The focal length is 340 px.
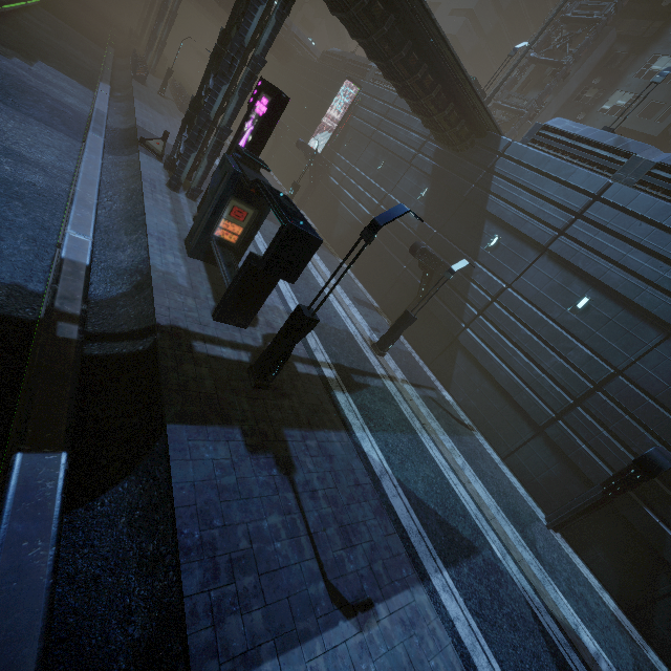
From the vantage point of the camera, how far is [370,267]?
80.0 ft

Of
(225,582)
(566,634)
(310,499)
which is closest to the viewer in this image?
(225,582)

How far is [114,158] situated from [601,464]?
25357 mm

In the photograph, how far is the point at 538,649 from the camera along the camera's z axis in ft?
26.0

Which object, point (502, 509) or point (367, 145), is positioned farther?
point (367, 145)

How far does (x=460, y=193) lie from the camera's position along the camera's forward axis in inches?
790

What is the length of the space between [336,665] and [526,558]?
843cm

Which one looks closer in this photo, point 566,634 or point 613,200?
point 566,634

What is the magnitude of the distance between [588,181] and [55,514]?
21094 mm

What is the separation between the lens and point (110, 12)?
67.8m

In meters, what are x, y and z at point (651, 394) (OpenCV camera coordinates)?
(11.77, 2.21, 12.49)

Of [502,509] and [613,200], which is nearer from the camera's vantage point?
[502,509]

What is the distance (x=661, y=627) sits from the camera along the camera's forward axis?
11.1 meters

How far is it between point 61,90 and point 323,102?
22.7 m

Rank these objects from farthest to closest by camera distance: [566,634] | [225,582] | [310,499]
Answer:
1. [566,634]
2. [310,499]
3. [225,582]

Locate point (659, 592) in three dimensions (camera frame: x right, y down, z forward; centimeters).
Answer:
(1092, 866, 1129)

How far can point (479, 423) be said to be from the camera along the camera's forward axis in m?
16.6

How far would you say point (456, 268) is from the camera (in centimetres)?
1410

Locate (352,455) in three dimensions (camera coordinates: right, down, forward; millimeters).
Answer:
(469, 3257, 9102)

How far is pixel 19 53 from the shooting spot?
65.7 feet

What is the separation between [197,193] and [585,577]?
73.0ft

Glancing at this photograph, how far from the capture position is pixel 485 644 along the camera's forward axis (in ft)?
23.3

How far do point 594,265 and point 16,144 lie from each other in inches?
927
